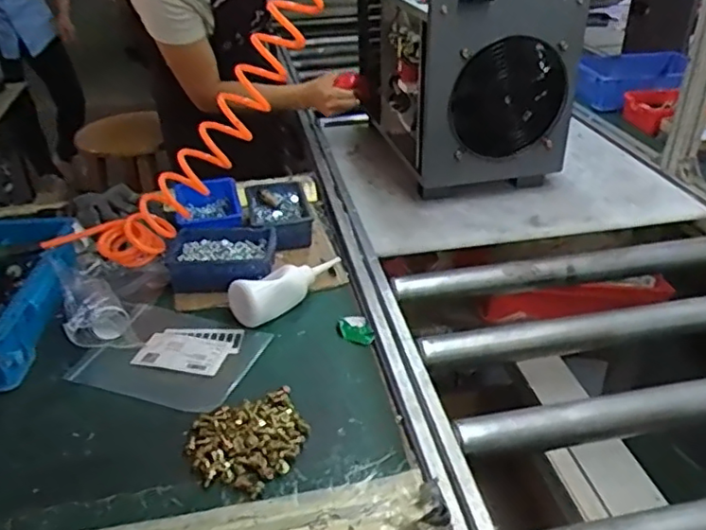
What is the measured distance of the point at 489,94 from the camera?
3.433 ft

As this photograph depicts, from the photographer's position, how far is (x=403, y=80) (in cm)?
124.5

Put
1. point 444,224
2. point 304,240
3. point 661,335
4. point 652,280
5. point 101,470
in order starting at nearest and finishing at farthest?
point 101,470 → point 304,240 → point 444,224 → point 652,280 → point 661,335

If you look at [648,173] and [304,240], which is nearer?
[304,240]

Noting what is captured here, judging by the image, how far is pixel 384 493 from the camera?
1.923 ft

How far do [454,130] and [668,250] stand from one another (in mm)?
399

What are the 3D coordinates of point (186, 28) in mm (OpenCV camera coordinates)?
(-374, -531, 1419)

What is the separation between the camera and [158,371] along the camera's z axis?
75.8cm

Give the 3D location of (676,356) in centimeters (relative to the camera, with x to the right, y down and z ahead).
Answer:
(74.7, 21.1, 145.8)

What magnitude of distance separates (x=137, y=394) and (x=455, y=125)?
672 millimetres

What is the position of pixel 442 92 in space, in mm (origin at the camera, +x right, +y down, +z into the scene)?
(149, -287, 1048)

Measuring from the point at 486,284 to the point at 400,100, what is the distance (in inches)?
19.62

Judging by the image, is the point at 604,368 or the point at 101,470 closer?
the point at 101,470

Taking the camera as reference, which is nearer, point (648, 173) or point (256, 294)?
point (256, 294)

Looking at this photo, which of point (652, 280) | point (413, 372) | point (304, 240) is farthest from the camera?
point (652, 280)

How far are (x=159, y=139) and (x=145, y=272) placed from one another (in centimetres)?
89.5

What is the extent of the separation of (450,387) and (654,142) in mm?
741

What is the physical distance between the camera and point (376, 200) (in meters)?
1.20

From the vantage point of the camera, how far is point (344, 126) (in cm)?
158.4

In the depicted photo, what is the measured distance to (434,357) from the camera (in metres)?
0.83

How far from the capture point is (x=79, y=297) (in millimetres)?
795

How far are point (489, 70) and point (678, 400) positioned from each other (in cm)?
58.6

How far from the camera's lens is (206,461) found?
2.021 ft
